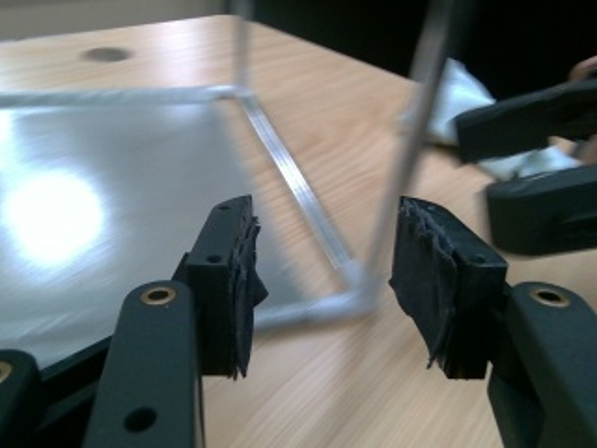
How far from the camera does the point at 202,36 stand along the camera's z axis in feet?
1.719

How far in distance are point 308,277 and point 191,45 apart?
1.294 feet

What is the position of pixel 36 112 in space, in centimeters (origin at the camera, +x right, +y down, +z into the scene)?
(-21.0, -8.9, 31.5)

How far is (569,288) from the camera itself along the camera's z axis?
23.5 centimetres

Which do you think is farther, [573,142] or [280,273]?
[573,142]

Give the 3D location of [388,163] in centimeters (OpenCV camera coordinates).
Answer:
(7.1, -4.8, 32.1)

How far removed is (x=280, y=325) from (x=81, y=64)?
37.0 cm

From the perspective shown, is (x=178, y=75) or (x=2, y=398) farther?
(x=178, y=75)

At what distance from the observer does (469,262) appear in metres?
0.076

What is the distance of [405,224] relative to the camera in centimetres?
10.3

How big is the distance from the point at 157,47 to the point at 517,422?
0.515 m

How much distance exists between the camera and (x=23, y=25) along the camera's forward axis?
1.338 m

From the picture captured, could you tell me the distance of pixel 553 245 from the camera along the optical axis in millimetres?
131

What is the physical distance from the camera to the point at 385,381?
0.571 ft

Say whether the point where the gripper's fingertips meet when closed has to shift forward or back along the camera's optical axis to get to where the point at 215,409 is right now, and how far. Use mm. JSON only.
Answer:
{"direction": "forward", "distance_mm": 43}

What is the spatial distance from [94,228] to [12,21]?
5.024 feet

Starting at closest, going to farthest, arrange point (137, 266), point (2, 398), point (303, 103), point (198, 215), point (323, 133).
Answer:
point (2, 398)
point (137, 266)
point (198, 215)
point (323, 133)
point (303, 103)

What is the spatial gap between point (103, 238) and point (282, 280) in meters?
0.101

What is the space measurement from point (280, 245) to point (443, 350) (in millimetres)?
157

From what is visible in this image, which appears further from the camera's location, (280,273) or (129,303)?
(280,273)

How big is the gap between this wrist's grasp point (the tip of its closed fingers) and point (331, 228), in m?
0.138

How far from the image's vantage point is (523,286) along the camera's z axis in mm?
74

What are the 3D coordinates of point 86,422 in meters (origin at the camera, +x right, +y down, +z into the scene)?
(-0.033, 0.031, 0.061)

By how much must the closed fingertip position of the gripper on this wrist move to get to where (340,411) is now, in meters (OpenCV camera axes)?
(0.010, 0.073, 0.050)

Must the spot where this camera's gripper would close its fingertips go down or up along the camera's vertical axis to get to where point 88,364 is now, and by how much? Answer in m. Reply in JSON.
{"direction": "down", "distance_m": 0.022}

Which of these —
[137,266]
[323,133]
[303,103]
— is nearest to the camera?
[137,266]

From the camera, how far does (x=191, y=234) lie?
229 mm
